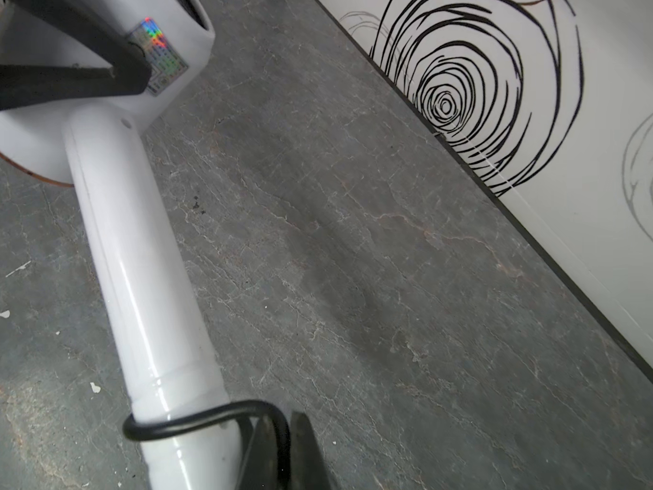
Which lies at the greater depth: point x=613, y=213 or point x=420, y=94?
point x=420, y=94

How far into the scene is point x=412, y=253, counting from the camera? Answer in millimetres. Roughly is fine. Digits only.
414

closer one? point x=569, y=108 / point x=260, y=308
point x=260, y=308

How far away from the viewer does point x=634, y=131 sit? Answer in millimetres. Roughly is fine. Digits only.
376

